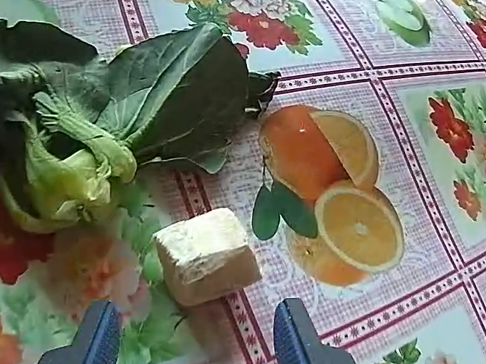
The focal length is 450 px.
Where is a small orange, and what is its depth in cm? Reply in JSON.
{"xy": [299, 157], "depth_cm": 20.5}
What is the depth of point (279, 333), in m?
0.114
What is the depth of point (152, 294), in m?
0.162
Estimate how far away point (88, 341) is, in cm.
9.8
